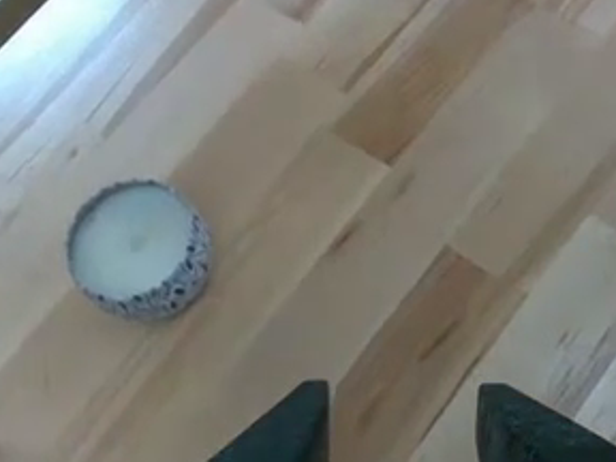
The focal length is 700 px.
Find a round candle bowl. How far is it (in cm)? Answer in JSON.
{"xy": [137, 244], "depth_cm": 30.5}
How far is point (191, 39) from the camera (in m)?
0.38
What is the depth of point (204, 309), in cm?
32.4
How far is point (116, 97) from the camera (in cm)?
37.1
